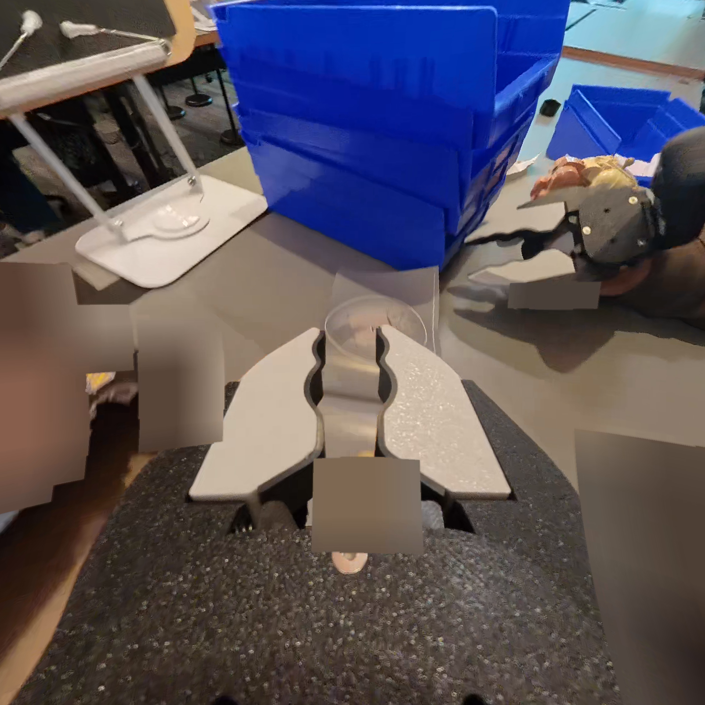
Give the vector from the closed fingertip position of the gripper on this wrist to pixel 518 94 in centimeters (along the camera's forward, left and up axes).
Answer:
(10.1, -13.8, 20.4)

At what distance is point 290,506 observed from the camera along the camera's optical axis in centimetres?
7.2

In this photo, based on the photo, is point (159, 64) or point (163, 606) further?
point (159, 64)

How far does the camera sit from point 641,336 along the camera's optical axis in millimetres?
335

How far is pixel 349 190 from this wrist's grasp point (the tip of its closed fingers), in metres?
0.256

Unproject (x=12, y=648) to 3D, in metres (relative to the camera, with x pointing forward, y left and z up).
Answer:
(0.183, 0.210, -0.183)

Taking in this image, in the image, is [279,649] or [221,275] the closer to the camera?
[279,649]

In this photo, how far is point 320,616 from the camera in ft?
0.141

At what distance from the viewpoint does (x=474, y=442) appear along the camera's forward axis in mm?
74

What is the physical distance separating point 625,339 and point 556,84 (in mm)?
1222

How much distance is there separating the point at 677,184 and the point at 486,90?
0.140 m

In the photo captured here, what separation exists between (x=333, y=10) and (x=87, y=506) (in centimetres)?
42.4

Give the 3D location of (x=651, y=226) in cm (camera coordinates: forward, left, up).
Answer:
(25.5, -25.9, 10.9)

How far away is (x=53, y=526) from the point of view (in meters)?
0.218

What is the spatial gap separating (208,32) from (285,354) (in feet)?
6.183

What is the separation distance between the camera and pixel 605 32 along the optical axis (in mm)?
1395

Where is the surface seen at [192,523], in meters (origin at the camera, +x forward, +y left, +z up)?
(0.058, 0.031, -0.033)

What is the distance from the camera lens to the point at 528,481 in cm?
6.5

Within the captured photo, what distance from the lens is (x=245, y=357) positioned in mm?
306

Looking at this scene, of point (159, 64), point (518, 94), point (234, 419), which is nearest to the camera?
point (234, 419)

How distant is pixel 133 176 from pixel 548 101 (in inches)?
89.87

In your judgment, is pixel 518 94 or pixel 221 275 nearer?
pixel 518 94

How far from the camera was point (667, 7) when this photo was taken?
262.3 centimetres

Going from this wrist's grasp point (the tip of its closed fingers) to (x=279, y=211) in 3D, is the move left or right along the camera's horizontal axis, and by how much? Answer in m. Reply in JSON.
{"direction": "left", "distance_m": 0.107}

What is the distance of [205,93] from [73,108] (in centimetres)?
236.1

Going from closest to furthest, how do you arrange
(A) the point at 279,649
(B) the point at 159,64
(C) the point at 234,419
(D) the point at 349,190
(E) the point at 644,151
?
1. (A) the point at 279,649
2. (C) the point at 234,419
3. (D) the point at 349,190
4. (B) the point at 159,64
5. (E) the point at 644,151

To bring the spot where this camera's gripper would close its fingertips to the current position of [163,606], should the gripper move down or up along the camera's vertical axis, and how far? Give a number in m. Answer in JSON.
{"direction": "down", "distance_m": 0.047}
